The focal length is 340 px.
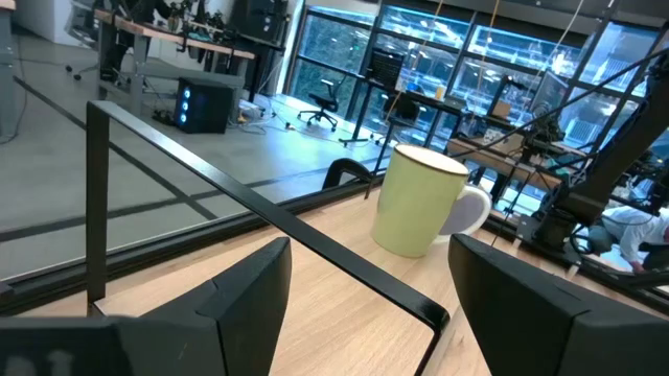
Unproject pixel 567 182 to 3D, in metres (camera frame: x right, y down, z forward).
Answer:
(0.442, -0.018, 0.648)

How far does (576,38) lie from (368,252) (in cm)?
395.3

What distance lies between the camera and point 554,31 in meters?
3.35

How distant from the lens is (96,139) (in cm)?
19.2

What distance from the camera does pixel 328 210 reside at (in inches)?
21.11

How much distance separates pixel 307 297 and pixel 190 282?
93mm

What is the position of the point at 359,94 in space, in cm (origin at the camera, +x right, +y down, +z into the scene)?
(27.1, -125.6, 438.9)

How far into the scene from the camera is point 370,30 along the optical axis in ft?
13.91

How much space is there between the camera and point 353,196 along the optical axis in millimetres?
625

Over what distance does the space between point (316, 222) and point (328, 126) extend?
4.27 m

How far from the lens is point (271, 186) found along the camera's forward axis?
8.410 feet

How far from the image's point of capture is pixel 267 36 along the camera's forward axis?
3.47m

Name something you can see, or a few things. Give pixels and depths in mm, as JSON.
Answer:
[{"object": "cream mug", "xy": [419, 198], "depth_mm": 375}]

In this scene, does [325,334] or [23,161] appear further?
[23,161]

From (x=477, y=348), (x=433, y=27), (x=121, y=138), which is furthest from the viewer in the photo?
(x=433, y=27)

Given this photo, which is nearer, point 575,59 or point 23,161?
point 23,161

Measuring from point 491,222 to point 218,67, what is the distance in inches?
132.24

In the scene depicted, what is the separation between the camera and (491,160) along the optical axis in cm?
151.1
